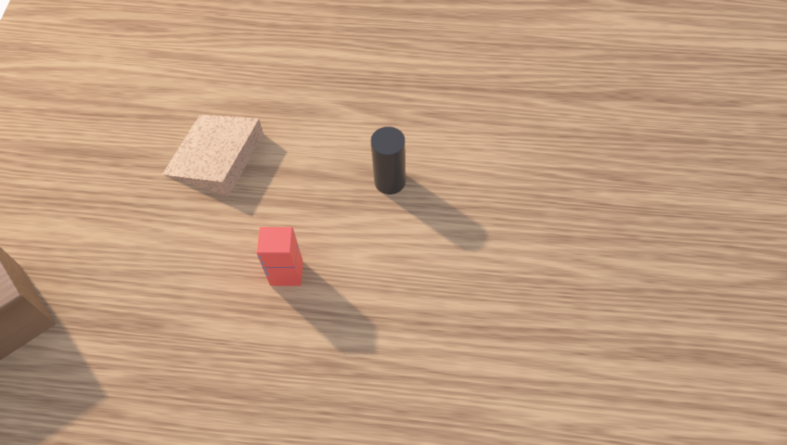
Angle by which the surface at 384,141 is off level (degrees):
0 deg
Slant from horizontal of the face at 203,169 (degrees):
19 deg
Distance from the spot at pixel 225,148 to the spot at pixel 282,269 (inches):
6 inches
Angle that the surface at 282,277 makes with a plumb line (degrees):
0 deg
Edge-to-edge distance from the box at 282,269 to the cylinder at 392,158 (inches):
4 inches
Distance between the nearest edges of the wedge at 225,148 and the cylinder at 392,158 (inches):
5 inches
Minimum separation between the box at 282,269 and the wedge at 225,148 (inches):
3 inches
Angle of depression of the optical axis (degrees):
61 deg
